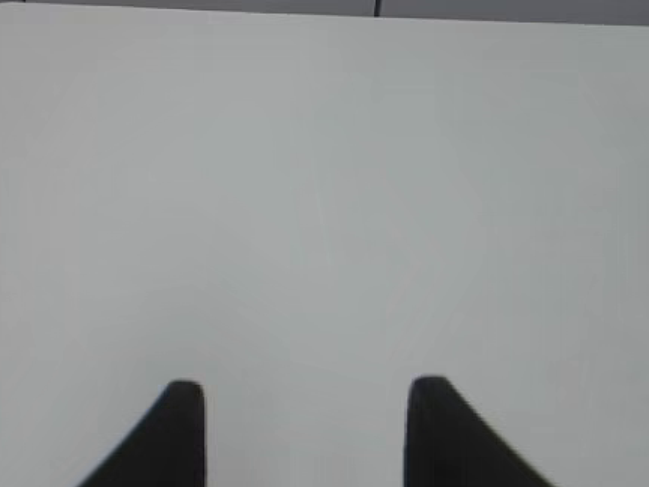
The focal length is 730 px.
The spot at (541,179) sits 470 millimetres from the camera.
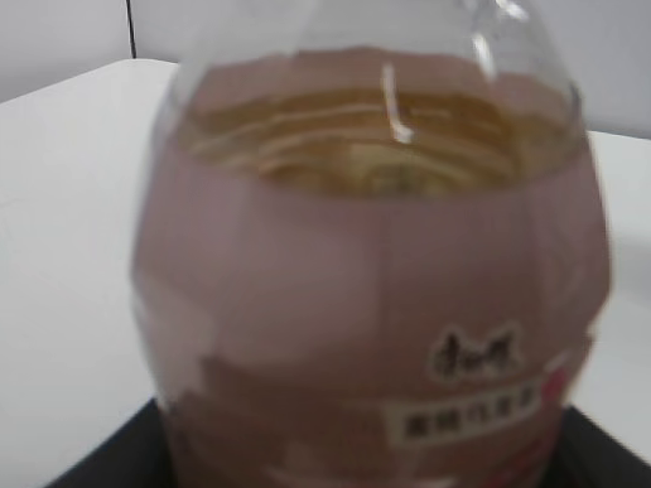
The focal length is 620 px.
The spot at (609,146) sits 469 millimetres from the camera.
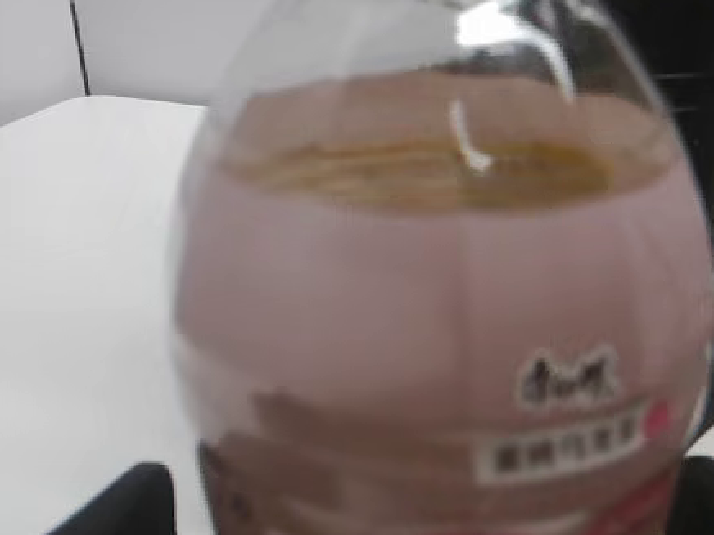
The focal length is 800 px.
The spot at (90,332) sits 371 millimetres from the camera.
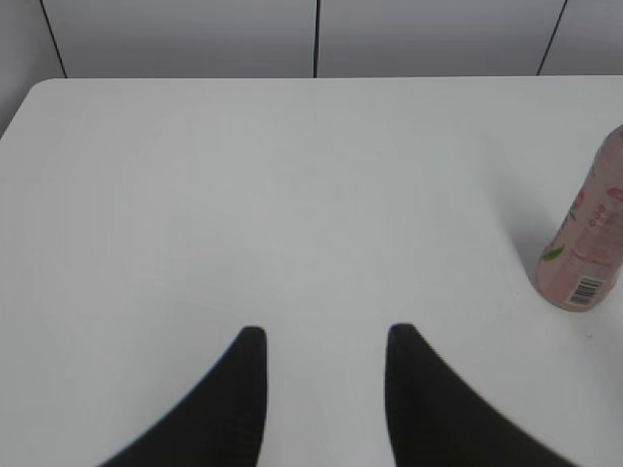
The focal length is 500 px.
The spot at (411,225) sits 425 millimetres from the camera.
